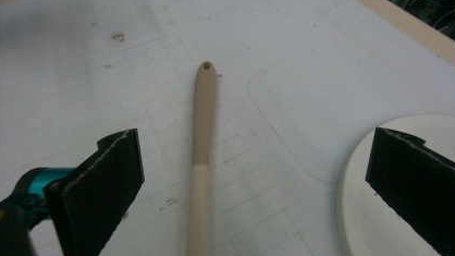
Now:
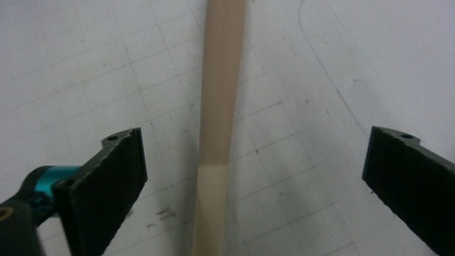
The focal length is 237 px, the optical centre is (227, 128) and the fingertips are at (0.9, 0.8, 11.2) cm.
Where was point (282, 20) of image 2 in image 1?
[238, 91]
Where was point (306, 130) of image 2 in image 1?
[254, 148]
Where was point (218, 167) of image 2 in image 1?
[203, 166]
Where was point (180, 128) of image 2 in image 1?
[180, 152]
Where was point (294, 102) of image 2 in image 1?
[246, 134]
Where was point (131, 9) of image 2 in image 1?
[149, 88]
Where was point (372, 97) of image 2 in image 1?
[291, 129]
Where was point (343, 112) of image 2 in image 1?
[275, 138]
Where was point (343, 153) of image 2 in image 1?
[276, 160]
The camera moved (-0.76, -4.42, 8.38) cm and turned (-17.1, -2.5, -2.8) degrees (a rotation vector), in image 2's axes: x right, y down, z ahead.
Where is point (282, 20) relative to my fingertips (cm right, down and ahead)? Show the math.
Same point in image 1: (238, 91)
Lens distortion: small
With the camera's turn undone = (238, 91) rotated by (17.1, 2.5, 2.8) degrees = (254, 13)
Disparity in x = 254 − 282 = -28 px
Pixels from centre = 254 − 227 = 27 px
Depth = (focal length × move right − pixels from centre × move ahead) / disparity = (237 × (-0.76) − 27 × 8.38) / (-28) = (-180.12 − 226.26) / (-28) = -406.38 / (-28) = 14.5 cm
Right of the camera = (x − centre x) × depth / focal length = (282 − 227) × 14.5 / 237 = 3.4 cm
Down from the camera = (y − centre y) × depth / focal length = (20 − 128) × 14.5 / 237 = -6.6 cm
Offset = (right, down, depth) − fingertips = (3.4, -6.6, 14.5) − (0.9, 0.8, 11.2) = (2.5, -7.4, 3.3) cm
Between the fingers? no
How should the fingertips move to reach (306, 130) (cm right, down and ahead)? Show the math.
Same point in image 1: (254, 148)
Lens distortion: small
With the camera's turn undone = (254, 148) rotated by (17.1, 2.5, 2.8) degrees = (266, 78)
Disparity in y = 78 − 130 = -52 px
Pixels from centre = 78 − 128 = -50 px
Depth = (focal length × move down − pixels from centre × move ahead) / disparity = (237 × (-4.42) − (-50) × 8.38) / (-52) = (-1047.54 − (-419)) / (-52) = -628.54 / (-52) = 12.1 cm
Right of the camera = (x − centre x) × depth / focal length = (306 − 227) × 12.1 / 237 = 4.0 cm
Down from the camera = (y − centre y) × depth / focal length = (130 − 128) × 12.1 / 237 = 0.1 cm
Offset = (right, down, depth) − fingertips = (4.0, 0.1, 12.1) − (0.9, 0.8, 11.2) = (3.1, -0.7, 0.9) cm
Between the fingers? maybe
